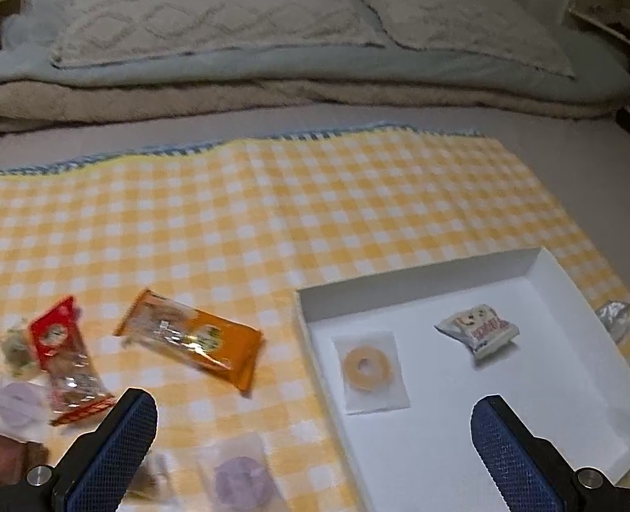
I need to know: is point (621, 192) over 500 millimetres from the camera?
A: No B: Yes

B

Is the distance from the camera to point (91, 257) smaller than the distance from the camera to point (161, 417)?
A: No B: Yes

A

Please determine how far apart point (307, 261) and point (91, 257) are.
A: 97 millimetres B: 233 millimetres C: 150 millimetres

B

